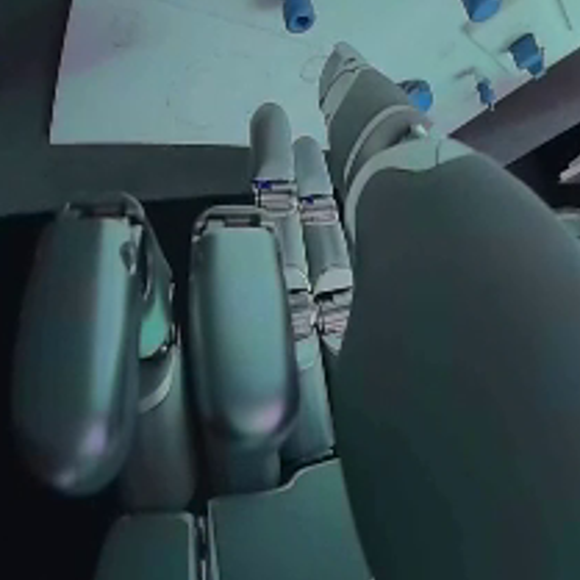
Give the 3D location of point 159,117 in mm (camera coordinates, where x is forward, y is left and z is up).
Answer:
(218, 83, 80)

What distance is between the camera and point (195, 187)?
332 mm

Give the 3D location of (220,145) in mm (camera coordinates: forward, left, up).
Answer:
(277, 55, 85)

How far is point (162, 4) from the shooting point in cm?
14.1

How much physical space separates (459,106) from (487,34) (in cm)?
13.5

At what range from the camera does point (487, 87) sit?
26.2 cm

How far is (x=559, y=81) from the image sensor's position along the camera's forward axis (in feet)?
1.122

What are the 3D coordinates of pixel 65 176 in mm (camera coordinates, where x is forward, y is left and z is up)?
(235, 156, 55)

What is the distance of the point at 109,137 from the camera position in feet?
0.712

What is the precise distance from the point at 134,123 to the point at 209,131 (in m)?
0.054

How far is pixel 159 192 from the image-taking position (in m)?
0.314

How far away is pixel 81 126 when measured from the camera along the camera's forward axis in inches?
7.78

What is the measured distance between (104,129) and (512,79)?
0.360 meters

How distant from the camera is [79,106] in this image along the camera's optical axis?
0.182 m

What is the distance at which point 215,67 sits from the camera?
0.192 meters
